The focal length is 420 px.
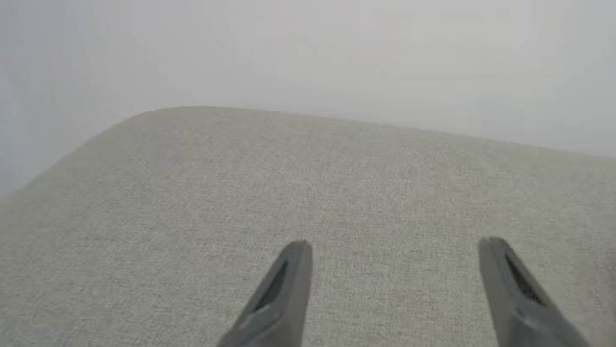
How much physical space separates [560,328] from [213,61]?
0.623m

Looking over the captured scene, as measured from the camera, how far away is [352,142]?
0.413 m

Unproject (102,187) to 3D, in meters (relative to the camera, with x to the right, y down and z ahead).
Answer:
(-0.159, 0.012, 0.368)

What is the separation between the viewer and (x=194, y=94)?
667 millimetres

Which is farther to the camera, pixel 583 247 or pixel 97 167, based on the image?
pixel 97 167

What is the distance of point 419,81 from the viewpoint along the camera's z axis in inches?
22.77

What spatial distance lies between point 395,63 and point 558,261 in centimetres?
38.8

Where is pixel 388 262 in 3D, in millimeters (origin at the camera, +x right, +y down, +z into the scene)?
(52, 58, 264)

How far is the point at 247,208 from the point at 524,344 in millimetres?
268

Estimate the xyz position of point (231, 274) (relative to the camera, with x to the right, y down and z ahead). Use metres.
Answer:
(-0.045, 0.062, 0.269)

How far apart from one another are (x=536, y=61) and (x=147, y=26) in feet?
1.763

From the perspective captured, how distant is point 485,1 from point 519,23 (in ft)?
0.182

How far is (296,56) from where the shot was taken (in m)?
0.601

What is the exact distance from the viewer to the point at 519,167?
1.163 feet

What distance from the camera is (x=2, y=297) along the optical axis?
281 mm

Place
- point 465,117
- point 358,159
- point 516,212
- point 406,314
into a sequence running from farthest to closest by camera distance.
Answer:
point 465,117 → point 358,159 → point 516,212 → point 406,314

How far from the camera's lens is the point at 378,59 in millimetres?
575

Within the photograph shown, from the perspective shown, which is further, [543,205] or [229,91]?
[229,91]

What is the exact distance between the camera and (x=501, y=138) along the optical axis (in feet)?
1.950

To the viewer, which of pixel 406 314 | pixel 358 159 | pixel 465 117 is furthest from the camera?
pixel 465 117

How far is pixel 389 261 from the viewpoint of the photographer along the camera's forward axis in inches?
10.40

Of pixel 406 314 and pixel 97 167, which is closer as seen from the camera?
pixel 406 314

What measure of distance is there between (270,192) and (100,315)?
136 mm
